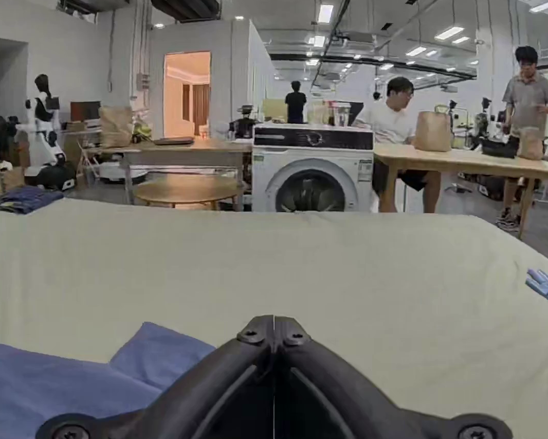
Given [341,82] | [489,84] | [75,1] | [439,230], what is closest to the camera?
[439,230]

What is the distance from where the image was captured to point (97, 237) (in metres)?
0.706

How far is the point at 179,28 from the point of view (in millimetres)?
5349

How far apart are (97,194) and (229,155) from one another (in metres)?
2.567

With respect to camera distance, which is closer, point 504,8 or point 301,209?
point 301,209

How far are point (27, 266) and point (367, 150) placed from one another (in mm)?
1354

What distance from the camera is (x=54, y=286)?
1.522 feet

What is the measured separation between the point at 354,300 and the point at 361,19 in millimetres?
9168

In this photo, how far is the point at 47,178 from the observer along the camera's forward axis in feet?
9.362

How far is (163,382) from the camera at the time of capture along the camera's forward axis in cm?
31.0

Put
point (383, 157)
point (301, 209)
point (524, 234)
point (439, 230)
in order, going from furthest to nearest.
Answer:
point (524, 234)
point (301, 209)
point (383, 157)
point (439, 230)

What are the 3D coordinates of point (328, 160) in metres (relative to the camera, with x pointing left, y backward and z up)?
(-0.254, -1.329, 0.271)

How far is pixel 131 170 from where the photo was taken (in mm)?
1766

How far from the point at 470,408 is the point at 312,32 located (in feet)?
28.625

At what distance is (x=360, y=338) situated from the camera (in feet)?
1.347

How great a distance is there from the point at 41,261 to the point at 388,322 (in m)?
0.737

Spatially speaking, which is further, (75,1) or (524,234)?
(75,1)

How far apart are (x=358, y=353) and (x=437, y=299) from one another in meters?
0.222

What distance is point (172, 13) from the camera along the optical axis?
463.7 cm

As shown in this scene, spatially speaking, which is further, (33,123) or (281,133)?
(33,123)

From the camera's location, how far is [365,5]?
672.5 centimetres

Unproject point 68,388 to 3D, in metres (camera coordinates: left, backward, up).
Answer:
(0.254, -0.269, -0.219)

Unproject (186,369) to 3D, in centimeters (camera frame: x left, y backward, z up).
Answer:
(11.0, -33.4, -19.3)
